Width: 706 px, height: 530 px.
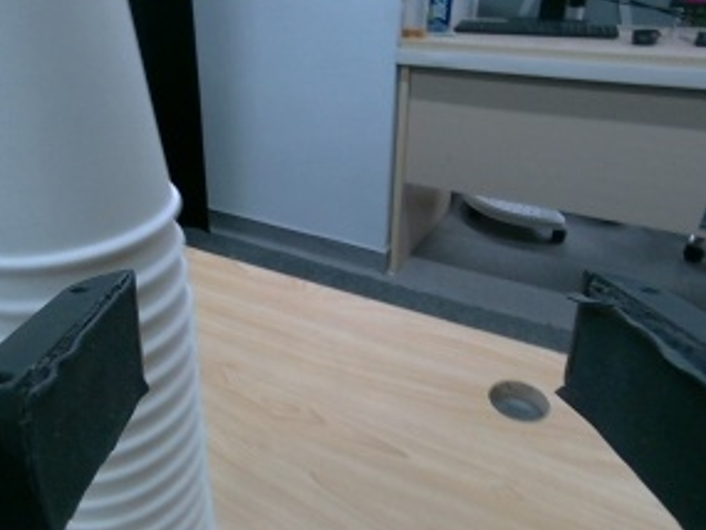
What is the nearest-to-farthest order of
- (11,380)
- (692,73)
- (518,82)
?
(11,380) → (692,73) → (518,82)

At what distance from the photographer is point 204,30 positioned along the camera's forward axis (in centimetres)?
173.8

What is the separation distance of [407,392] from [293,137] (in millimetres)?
1419

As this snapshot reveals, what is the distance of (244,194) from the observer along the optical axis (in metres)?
1.990

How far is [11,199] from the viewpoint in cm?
16.1

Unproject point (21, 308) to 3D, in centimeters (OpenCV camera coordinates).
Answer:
(-11.2, 1.5, 17.3)

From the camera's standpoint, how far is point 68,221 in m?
0.169

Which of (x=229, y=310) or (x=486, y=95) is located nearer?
(x=229, y=310)

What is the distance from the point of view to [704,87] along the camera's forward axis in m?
1.237

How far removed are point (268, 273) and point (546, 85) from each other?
105.4 centimetres

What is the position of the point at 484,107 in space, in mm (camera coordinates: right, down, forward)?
(352, -426, 1487)

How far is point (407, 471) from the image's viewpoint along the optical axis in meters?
0.403

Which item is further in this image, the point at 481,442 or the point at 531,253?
the point at 531,253

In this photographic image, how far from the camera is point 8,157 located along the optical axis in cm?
15.7

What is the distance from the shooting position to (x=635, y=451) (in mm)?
86

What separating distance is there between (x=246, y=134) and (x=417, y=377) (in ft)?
5.012

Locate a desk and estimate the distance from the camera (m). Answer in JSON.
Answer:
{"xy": [630, 102], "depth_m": 1.329}

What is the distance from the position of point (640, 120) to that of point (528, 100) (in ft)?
0.856
